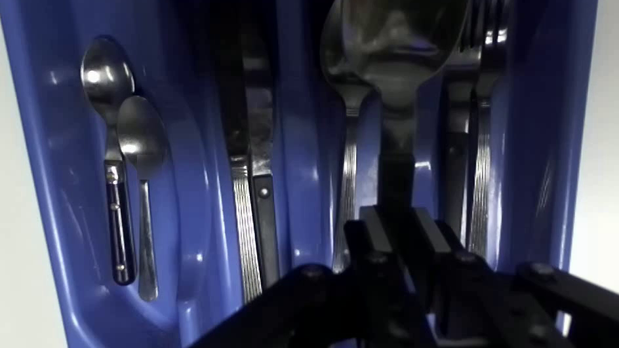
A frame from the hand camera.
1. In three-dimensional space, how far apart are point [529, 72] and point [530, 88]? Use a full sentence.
Point [529, 72] and point [530, 88] are 8 millimeters apart.
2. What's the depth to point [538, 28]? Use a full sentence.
Point [538, 28] sits 233 millimeters from the camera.
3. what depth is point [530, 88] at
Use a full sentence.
The camera is separated from point [530, 88] by 244 millimeters.
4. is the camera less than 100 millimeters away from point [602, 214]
No.
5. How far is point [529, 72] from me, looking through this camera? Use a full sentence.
Point [529, 72] sits 244 millimeters from the camera.
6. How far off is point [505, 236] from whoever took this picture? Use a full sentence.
Point [505, 236] has a depth from the camera of 272 millimeters.
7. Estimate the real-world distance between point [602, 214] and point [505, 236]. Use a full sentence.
Taking depth into account, point [602, 214] and point [505, 236] are 62 millimeters apart.
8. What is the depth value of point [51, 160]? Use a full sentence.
Looking through the camera, point [51, 160] is about 238 millimeters away.
